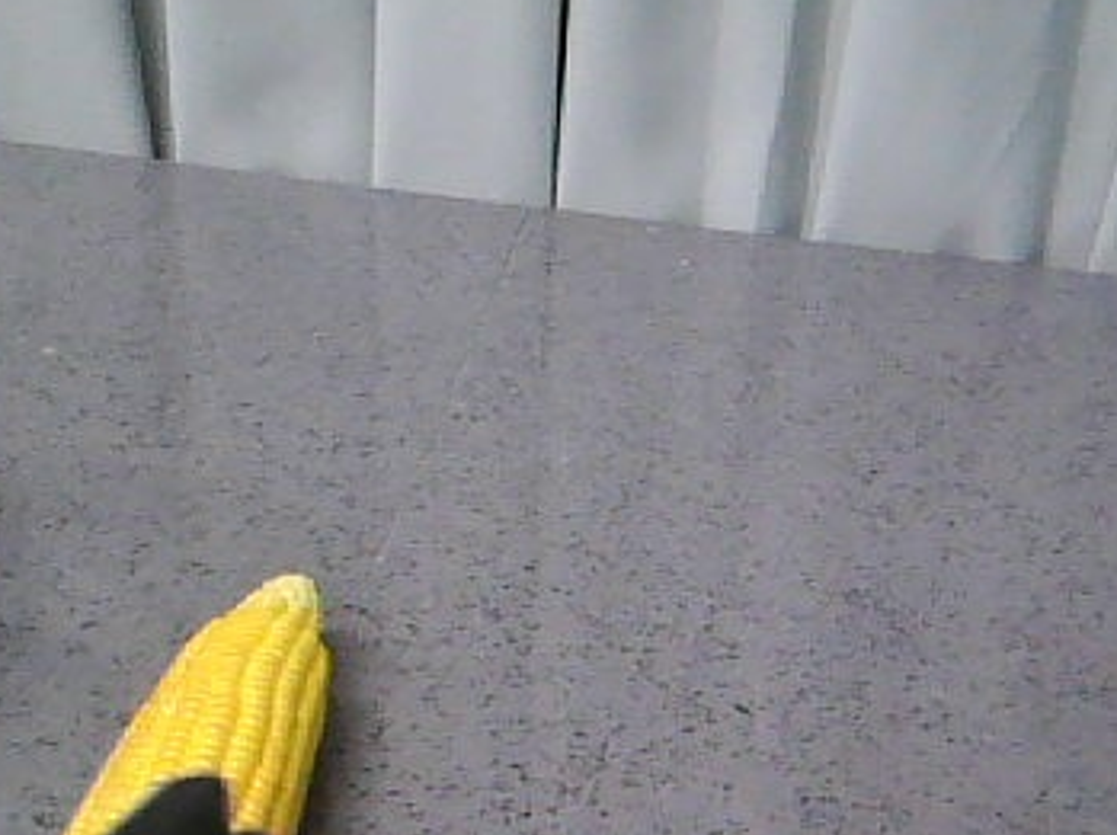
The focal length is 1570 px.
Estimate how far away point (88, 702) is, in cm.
45.1
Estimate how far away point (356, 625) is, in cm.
49.2
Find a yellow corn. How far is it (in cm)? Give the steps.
Pixel: (235, 711)
Opposite edges: (141, 707), (301, 801)
Size in pixels = sqrt((301 - 141)^2 + (801 - 707)^2) = 186 px
True size: about 4.7 cm
Depth = focal length * true size / size in pixels = 1570 * 4.7 / 186 = 39.7 cm
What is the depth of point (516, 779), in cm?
44.0
